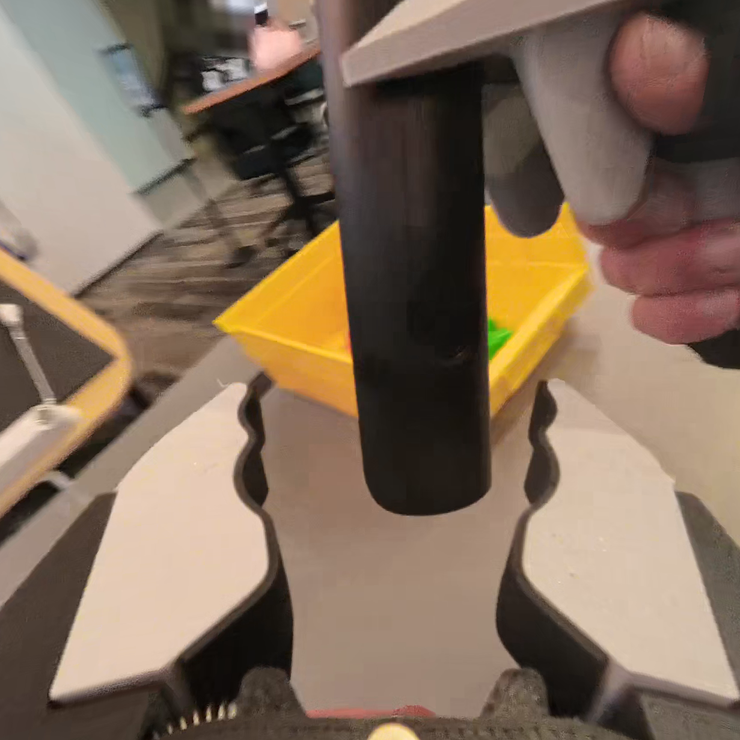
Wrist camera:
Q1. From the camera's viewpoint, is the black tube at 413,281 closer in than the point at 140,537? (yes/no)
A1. no

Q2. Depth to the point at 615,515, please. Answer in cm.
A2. 7.8

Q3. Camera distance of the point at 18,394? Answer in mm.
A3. 322

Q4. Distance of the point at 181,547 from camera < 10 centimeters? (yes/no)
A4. yes

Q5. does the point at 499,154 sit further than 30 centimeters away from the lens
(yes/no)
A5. no

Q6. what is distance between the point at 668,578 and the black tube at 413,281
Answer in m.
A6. 0.089

